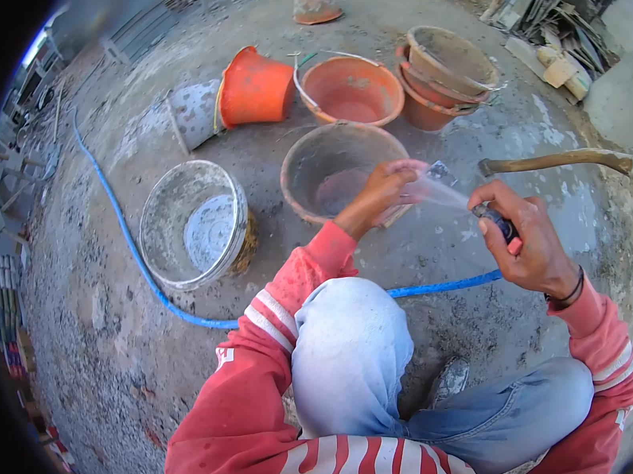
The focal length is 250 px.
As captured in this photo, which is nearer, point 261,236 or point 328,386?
point 328,386

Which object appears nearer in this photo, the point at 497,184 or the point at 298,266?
the point at 497,184

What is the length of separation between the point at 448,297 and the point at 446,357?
0.579ft

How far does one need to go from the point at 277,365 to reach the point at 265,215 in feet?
1.687

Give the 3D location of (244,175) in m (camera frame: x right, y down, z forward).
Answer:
(-0.240, -0.200, 0.765)

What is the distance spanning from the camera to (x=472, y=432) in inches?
7.88

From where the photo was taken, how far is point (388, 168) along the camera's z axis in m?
0.361

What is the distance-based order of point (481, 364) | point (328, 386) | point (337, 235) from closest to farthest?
point (328, 386)
point (337, 235)
point (481, 364)

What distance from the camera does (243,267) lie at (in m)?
0.668

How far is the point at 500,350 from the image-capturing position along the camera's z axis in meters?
0.534

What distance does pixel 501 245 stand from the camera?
0.586ft

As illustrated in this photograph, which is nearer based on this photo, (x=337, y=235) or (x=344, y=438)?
(x=344, y=438)

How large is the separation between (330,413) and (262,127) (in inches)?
34.13

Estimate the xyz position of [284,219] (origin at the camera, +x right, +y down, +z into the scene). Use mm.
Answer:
(-95, -51, 721)

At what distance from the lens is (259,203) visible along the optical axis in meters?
0.743

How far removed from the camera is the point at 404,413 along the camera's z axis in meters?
0.510

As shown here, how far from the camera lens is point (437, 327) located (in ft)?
1.903

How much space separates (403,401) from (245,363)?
0.507 m

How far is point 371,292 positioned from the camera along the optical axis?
0.768 feet

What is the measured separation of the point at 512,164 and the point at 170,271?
980mm

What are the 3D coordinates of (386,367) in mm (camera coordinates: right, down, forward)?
(64, 128, 207)

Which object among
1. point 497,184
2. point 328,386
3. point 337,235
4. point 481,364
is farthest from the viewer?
point 481,364

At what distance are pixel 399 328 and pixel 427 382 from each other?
49.5cm
